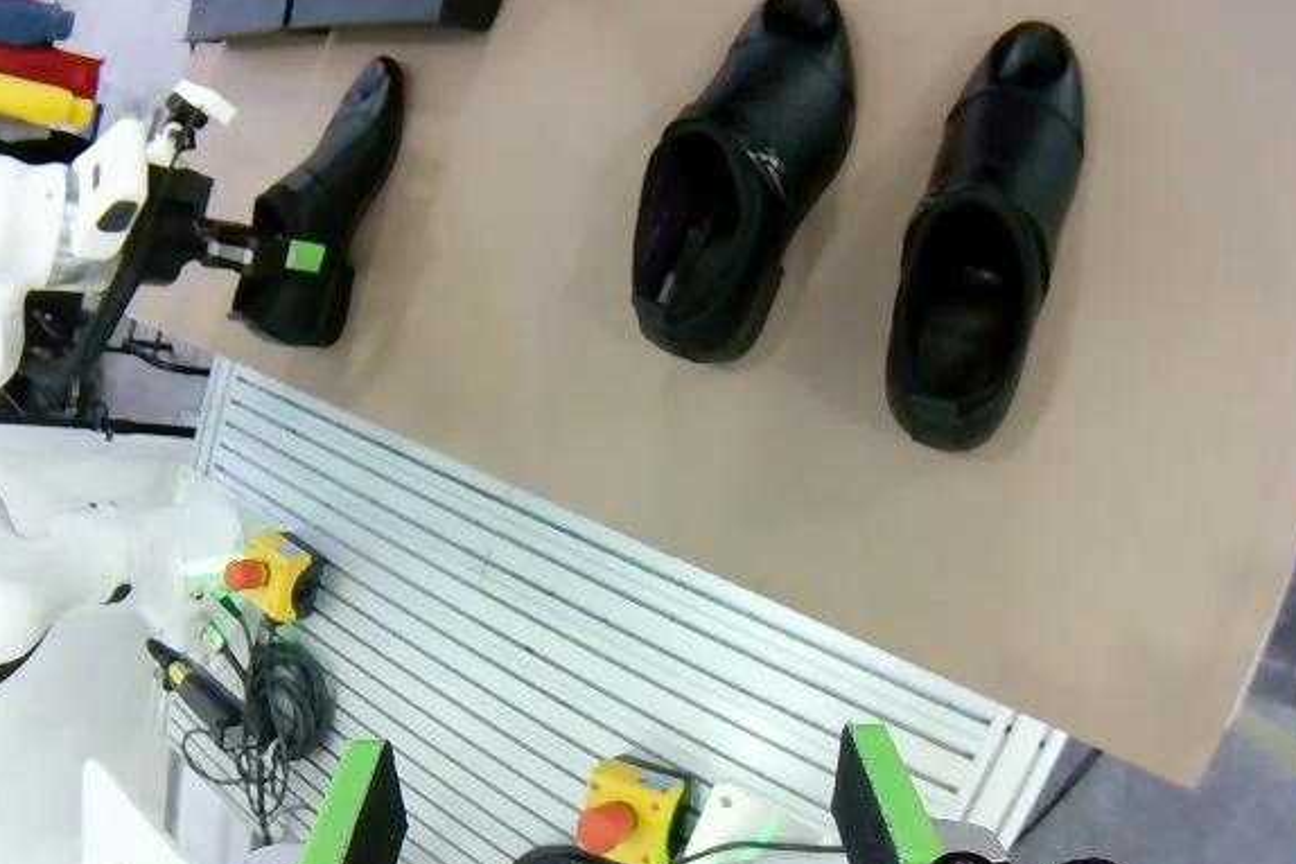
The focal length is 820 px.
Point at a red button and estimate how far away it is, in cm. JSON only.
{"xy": [608, 826], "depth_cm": 62.1}
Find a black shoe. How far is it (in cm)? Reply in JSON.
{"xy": [743, 163], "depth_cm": 41.7}
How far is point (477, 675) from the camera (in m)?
0.797
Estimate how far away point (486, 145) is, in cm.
61.3
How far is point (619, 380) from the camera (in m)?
0.560
